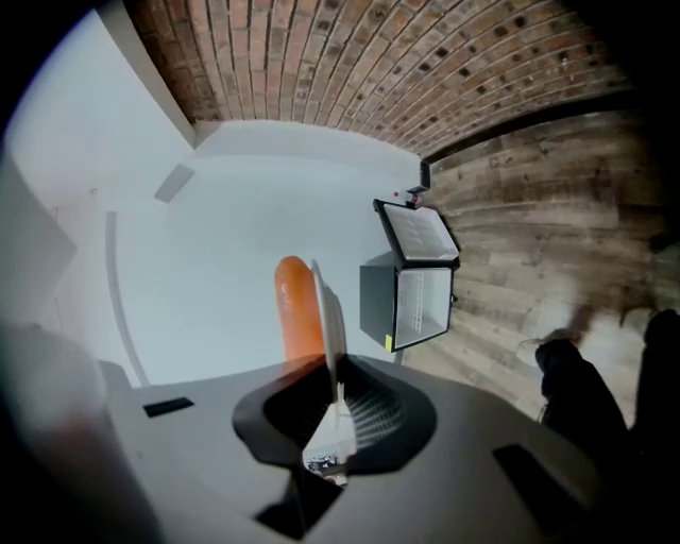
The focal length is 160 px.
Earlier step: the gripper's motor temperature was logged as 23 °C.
Q1. Estimate the camera's range to the spot at (x=299, y=309). Measure in mm. Answer in a sentence.
A1. The depth is 109 mm.

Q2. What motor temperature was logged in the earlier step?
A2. The logged motor temperature was 23 °C.

Q3. How far back from the lens is the open fridge at (x=409, y=299) (mm)? Answer in a sentence.
A3. It's roughly 885 mm from the lens.

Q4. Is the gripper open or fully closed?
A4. It is at least partly open, with a gap visible between its black jaws.

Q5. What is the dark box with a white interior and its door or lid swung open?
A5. It looks like a small fridge or cooler.

Q6. Guess how far the surface at (x=220, y=145) is from the lens. Measure in mm. Tell me briefly.
A6. About 532 mm from the camera.

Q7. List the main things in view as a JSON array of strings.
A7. ["brick wall", "wooden floor", "white surface", "small open fridge or cooler", "long rounded orange object", "thin white object", "black gripper jaws", "person's dark-clothed legs"]

